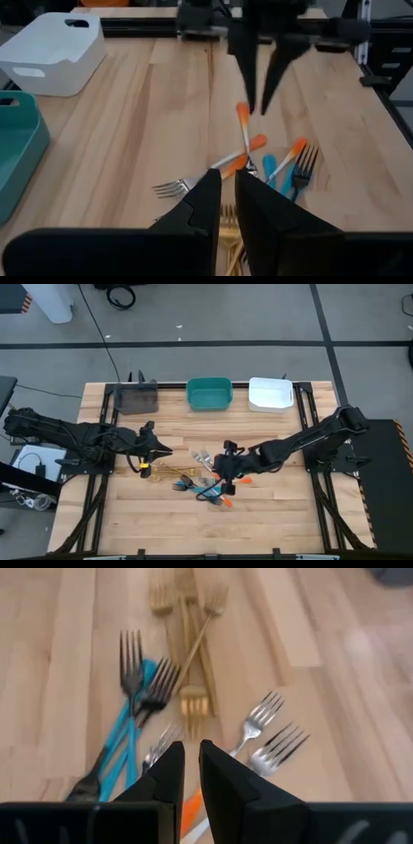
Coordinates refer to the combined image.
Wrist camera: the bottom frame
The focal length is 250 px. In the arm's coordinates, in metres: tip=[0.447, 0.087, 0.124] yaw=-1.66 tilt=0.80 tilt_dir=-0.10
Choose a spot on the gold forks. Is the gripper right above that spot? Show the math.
Gold forks: at (184, 612)
Spot straight below the gripper: (180, 789)
Offset right in the image ≈ 0.009 m
Offset up in the image ≈ 0.213 m
Image right, in the arm's axes = (cos(yaw), sin(yaw)) = (cos(-1.66), sin(-1.66)) = (-0.089, -0.996)
Image up, in the arm's axes = (-sin(yaw), cos(yaw)) = (0.996, -0.089)
Move = offset right × image right + offset up × image up = 0.009 × (-0.089, -0.996) + 0.213 × (0.996, -0.089) = (0.211, -0.028) m
New position = tip + move = (0.447, 0.087) + (0.211, -0.028) = (0.658, 0.059) m
Distance to move = √(0.211² + (-0.028)²) = 0.213 m
Lined up (within 0.02 m)? 0.213 ≥ 0.02, so no
